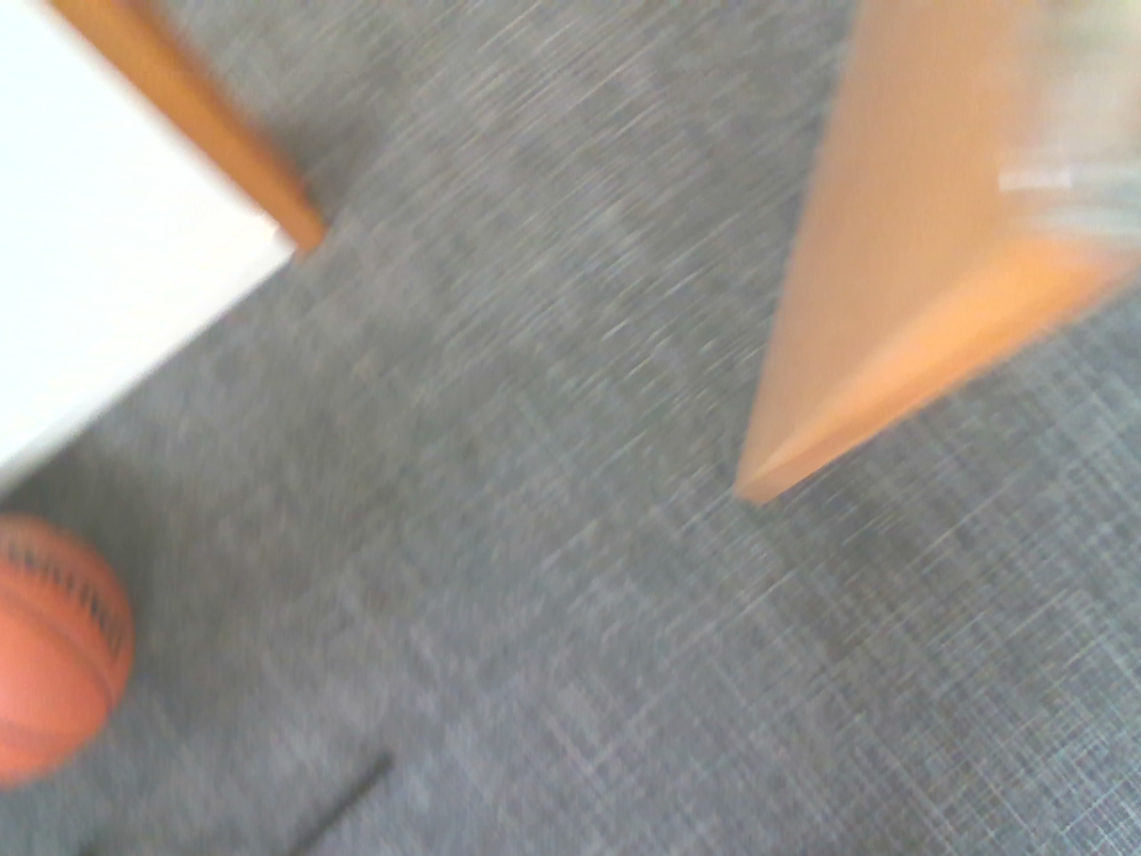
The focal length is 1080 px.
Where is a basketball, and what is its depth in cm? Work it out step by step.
Pixel: (57, 651)
Edges: (67, 534), (67, 757)
Apparent size = 757 - 534 = 223 px
Real size ≈ 20.8 cm
Distance = focal length * real size / apparent size = 1080 * 20.8 / 223 = 100.7 cm
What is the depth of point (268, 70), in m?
1.168
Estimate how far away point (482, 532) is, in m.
1.110
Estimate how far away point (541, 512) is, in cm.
110.9
